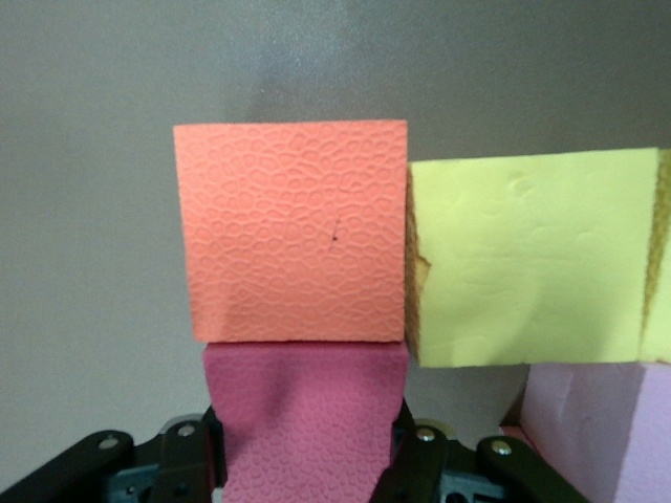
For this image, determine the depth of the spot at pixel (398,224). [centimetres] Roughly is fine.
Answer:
About 11 centimetres.
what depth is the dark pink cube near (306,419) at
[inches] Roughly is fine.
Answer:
About 5 inches.
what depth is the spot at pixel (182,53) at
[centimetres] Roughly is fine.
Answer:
About 15 centimetres.
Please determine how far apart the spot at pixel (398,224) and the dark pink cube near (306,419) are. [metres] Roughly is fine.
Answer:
About 0.06 metres.
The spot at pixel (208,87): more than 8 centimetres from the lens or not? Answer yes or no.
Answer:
Yes.
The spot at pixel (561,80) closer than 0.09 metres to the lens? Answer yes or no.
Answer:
No.
